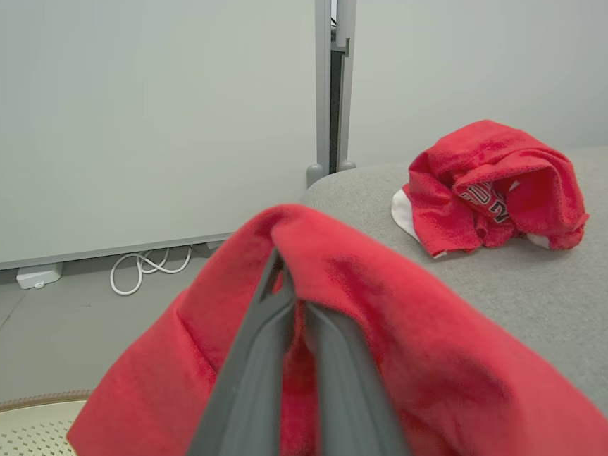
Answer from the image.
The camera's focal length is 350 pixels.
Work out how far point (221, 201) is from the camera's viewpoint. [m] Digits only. 0.81
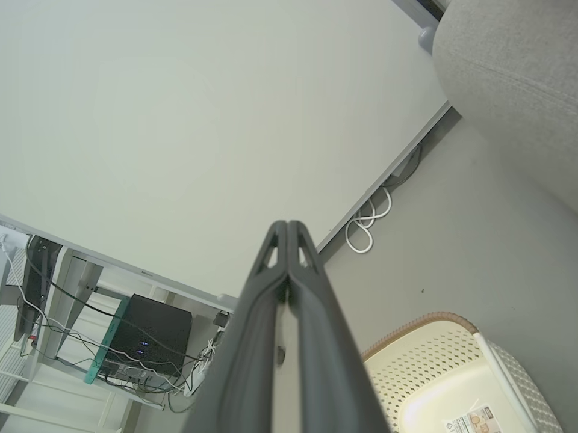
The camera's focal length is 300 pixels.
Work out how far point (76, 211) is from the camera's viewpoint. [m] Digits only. 0.79
